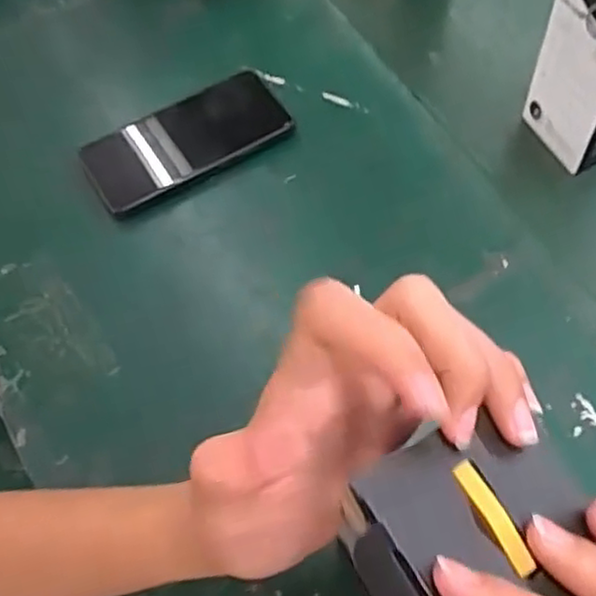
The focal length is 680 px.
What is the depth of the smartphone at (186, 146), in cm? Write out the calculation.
Edge pixels: (94, 188), (277, 97)
Real size parallel to the image plane ≈ 16.4 cm
Apparent size = √((277 - 94)² + (188 - 97)²) = 204 px
Depth = focal length · real size / apparent size = 680 · 16.4 / 204 = 54.7 cm
